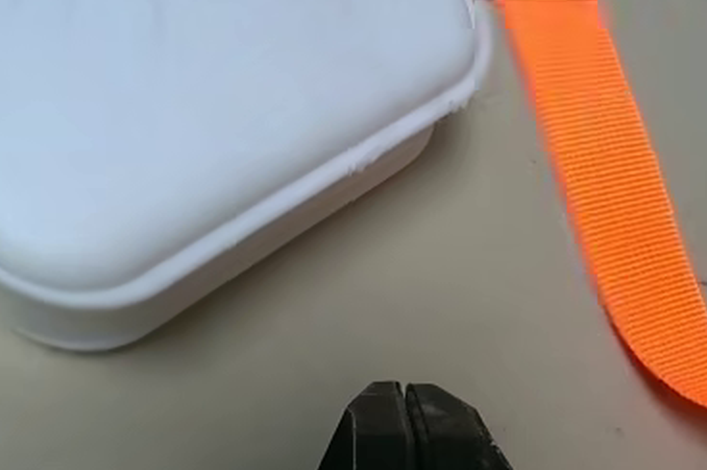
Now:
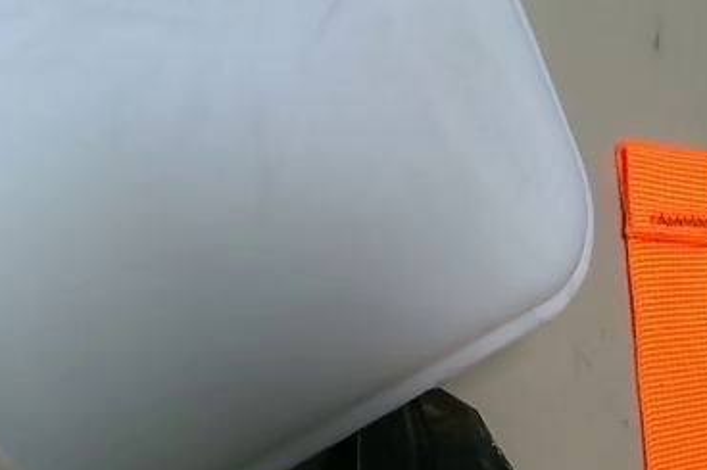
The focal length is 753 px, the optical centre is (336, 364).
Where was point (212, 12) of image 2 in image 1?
out of view
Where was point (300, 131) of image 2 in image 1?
out of view
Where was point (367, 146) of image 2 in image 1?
out of view
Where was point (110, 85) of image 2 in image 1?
out of view
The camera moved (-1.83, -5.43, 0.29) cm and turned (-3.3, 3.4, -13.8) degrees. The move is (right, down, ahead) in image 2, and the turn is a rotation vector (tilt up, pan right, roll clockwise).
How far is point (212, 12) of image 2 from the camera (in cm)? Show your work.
In image 1: out of view, so can't triangulate
Depth ≈ 9.5 cm
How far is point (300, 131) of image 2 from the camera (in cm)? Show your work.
In image 1: out of view, so can't triangulate
Depth ≈ 9.8 cm
